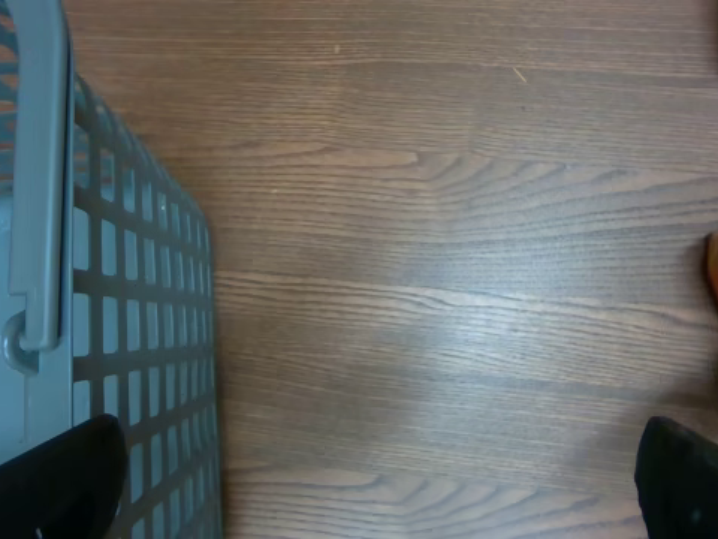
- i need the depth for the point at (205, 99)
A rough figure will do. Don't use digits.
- Forty-seven centimetres.
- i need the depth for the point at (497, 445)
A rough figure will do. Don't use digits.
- Forty-one centimetres.
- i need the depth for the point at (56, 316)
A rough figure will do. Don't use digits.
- Seventeen centimetres.
